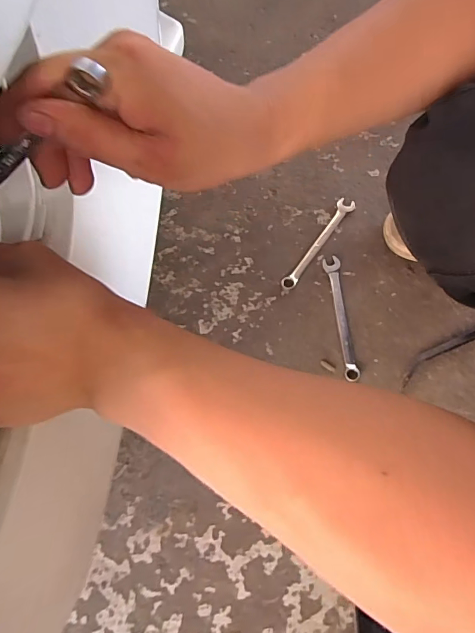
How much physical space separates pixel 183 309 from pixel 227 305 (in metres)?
0.06

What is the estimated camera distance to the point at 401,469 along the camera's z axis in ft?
0.52

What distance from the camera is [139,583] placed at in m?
0.49

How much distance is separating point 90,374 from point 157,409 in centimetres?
4.2

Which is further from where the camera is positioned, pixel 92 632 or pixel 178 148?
pixel 92 632

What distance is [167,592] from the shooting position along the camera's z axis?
48.2 cm

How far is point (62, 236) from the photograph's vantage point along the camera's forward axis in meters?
0.29

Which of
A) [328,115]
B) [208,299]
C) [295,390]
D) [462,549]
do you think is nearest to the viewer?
[462,549]

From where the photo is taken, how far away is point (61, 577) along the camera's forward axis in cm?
25.8

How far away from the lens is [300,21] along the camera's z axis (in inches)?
30.62

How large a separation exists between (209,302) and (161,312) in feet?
0.20

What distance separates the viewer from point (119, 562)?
0.50 meters

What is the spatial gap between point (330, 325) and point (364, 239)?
0.14 meters

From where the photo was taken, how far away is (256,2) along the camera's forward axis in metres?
0.81

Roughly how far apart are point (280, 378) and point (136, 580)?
14.87 inches

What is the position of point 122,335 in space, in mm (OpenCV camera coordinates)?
(-52, 5, 217)

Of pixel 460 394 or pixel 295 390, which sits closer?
pixel 295 390

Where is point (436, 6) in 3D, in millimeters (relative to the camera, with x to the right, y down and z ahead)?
(119, -189, 205)

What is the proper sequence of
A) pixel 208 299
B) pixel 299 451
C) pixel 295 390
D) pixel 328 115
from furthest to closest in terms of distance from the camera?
1. pixel 208 299
2. pixel 328 115
3. pixel 295 390
4. pixel 299 451

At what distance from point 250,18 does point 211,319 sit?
26.40 inches

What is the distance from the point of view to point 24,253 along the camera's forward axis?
24.2 centimetres

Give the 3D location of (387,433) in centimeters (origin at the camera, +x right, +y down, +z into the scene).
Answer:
(6.2, 4.6, 17.1)

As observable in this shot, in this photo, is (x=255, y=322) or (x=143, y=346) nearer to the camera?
(x=143, y=346)
